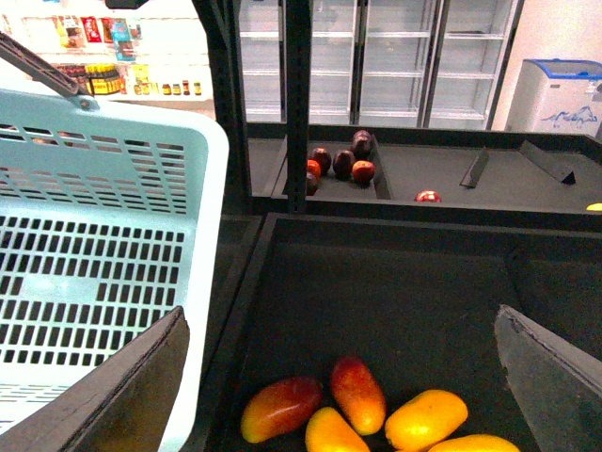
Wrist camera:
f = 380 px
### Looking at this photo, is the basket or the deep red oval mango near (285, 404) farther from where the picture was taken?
It would be the deep red oval mango.

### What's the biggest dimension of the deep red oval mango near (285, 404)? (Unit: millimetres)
Around 119 mm long.

